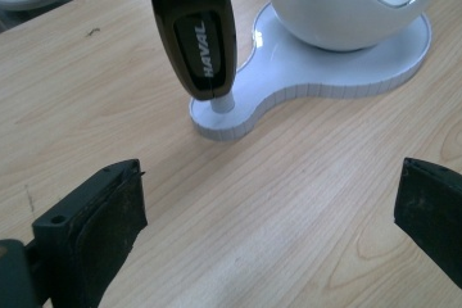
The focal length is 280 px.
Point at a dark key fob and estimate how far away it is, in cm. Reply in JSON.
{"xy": [196, 44], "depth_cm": 15.6}
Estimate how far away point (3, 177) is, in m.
0.237
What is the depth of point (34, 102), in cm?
28.5
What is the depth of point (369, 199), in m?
0.191
